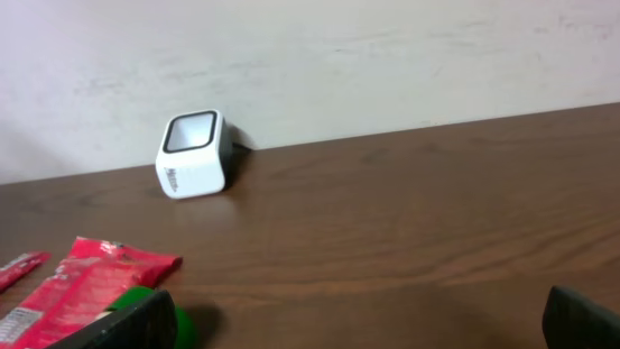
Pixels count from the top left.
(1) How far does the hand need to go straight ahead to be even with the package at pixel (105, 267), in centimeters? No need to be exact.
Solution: 21 centimeters
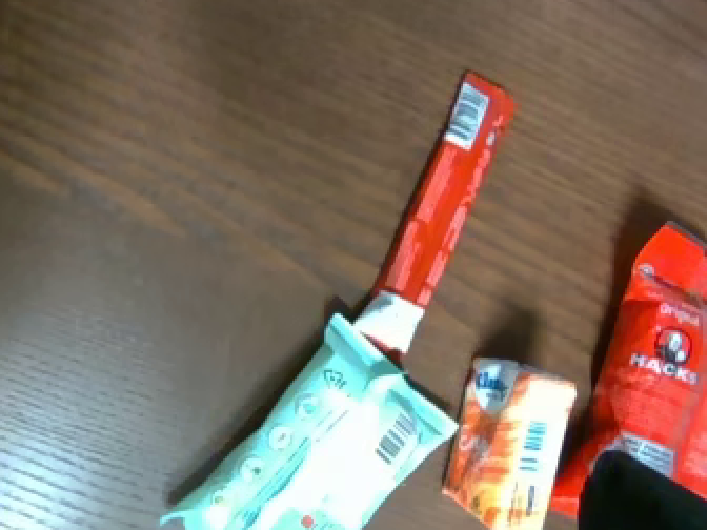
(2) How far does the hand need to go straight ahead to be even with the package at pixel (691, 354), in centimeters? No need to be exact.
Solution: 20 centimeters
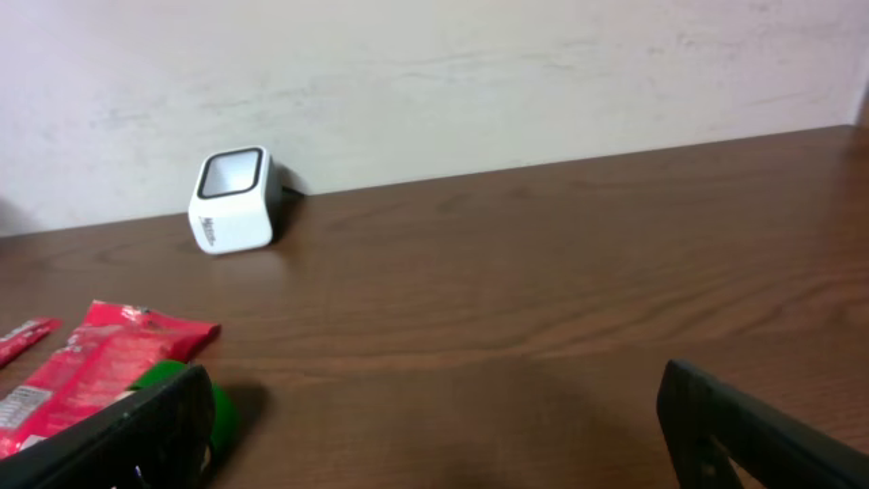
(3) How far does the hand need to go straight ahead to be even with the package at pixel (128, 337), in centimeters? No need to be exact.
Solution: 21 centimeters
